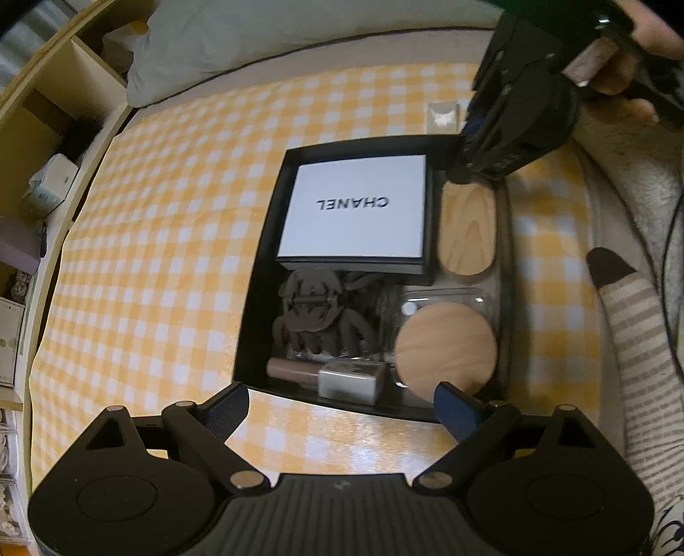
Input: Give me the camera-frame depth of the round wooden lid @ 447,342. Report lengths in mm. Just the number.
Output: 197
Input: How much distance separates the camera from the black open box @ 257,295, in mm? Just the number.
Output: 229
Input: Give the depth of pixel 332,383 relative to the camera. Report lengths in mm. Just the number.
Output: 206
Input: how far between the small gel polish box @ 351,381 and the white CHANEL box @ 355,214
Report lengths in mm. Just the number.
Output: 117
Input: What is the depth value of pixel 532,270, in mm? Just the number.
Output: 216
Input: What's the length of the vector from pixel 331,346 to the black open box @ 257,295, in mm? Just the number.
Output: 67
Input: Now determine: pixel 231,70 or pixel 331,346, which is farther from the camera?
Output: pixel 231,70
